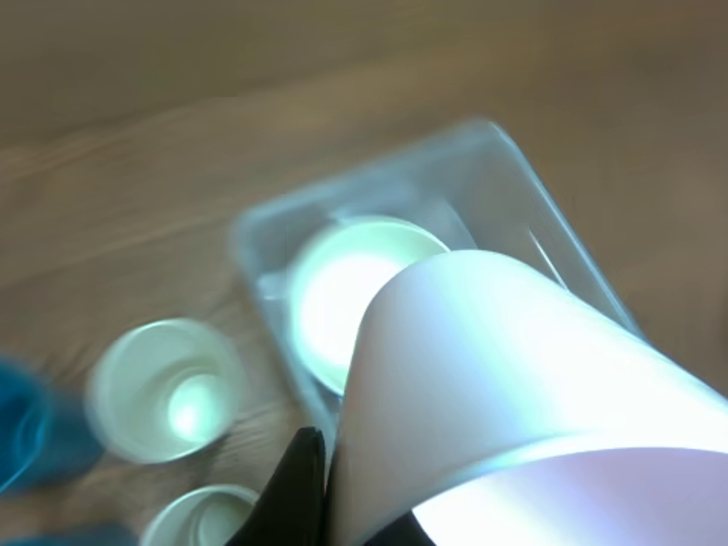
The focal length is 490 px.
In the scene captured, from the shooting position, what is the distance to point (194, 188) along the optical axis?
555 mm

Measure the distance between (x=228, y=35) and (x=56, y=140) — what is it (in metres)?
0.253

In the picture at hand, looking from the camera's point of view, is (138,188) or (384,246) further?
(138,188)

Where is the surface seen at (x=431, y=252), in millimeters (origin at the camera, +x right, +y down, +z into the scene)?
(64, -20, 476)

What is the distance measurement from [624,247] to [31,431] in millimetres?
667

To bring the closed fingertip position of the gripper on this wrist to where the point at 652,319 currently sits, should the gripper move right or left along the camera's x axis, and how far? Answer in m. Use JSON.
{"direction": "right", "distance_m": 0.344}

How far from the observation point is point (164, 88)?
1.946 feet

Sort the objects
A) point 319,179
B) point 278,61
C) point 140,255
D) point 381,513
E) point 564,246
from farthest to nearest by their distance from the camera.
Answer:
point 278,61 → point 319,179 → point 140,255 → point 564,246 → point 381,513

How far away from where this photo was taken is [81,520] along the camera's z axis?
16.66 inches

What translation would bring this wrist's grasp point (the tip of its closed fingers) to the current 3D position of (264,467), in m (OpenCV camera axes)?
(-0.089, 0.152, 0.370)

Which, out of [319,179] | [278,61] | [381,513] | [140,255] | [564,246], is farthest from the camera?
[278,61]

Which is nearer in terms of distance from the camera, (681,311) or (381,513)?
(381,513)

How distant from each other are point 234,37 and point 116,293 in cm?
37.0

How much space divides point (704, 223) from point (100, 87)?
2.554ft

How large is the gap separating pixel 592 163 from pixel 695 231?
15.5 centimetres

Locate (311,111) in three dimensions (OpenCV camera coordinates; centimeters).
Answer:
(-6.7, -20.3, 61.8)

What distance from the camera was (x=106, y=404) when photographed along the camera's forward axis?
0.316 m

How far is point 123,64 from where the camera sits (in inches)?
23.43

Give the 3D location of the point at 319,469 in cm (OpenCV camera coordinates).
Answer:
(-0.7, 3.1, 7.6)

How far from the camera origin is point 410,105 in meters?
0.645

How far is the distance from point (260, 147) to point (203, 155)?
0.218 feet

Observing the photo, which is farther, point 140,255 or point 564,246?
point 140,255

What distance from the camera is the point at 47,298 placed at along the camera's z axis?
48.5cm

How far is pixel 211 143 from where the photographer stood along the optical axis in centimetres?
57.9

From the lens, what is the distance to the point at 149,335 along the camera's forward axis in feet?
1.109

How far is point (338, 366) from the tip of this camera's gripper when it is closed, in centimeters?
36.5

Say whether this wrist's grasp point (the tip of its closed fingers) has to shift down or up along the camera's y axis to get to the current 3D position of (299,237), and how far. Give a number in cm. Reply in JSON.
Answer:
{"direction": "up", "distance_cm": 6.6}
